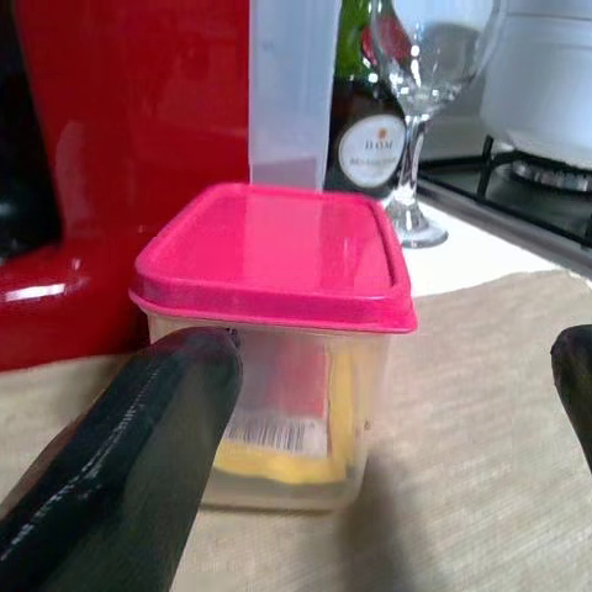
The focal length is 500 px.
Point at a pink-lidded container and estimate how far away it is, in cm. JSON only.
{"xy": [320, 286], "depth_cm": 12.1}
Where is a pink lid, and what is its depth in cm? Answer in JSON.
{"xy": [228, 241], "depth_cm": 14.3}
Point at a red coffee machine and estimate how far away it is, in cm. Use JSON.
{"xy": [136, 83], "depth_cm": 15.5}
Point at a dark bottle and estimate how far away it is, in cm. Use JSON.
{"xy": [366, 117], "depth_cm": 35.5}
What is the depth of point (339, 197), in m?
0.19
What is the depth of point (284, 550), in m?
0.13
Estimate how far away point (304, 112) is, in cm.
20.2
